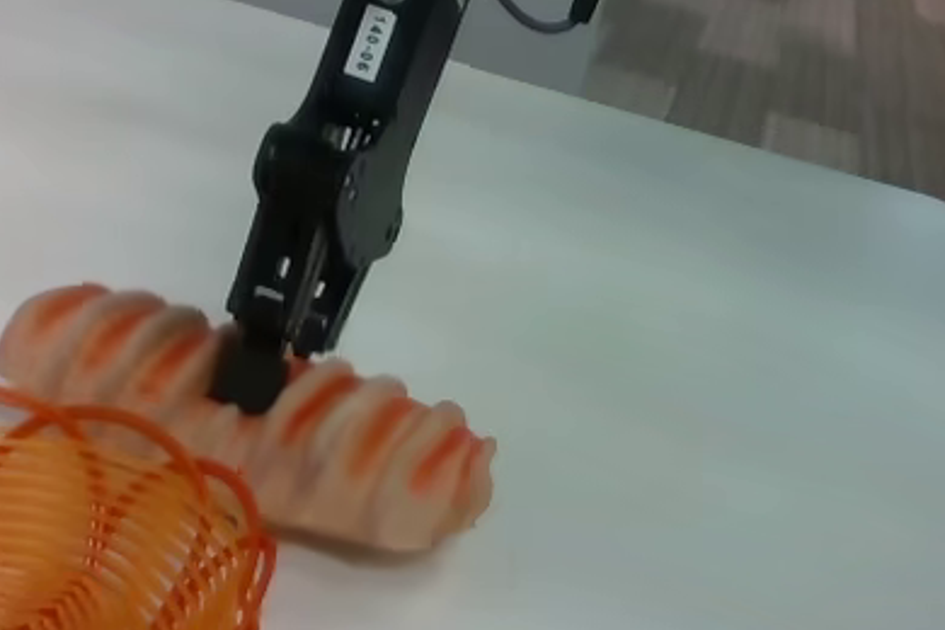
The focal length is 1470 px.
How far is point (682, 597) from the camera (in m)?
0.416
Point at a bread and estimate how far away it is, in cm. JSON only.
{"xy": [369, 466], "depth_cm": 38.3}
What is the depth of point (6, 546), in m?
0.347
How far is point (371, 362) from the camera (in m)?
0.496
